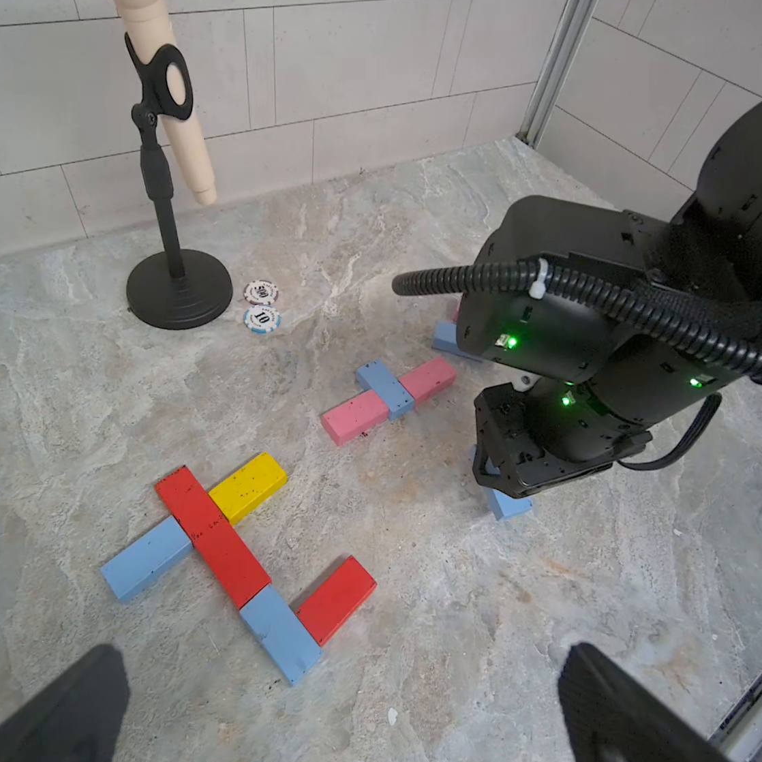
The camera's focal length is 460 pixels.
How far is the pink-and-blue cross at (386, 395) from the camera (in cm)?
46.0
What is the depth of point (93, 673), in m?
0.084
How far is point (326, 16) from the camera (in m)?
0.564
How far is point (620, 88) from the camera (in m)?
0.736
